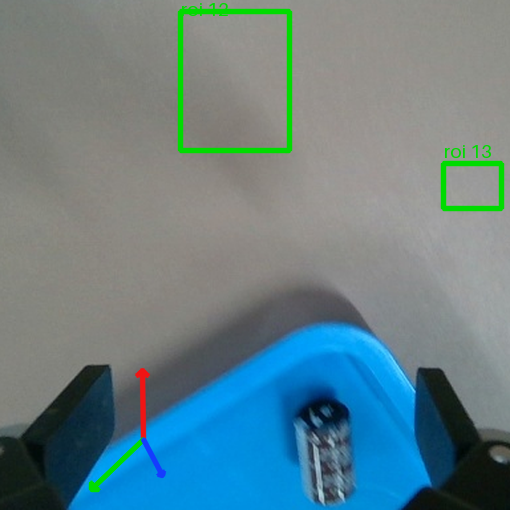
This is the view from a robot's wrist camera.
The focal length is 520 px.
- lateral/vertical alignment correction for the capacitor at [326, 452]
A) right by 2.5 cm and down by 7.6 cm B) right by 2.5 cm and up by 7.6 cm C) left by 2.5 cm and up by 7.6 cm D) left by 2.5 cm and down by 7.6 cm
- A
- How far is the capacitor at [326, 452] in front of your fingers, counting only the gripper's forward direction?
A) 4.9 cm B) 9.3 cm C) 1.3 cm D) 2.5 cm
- B
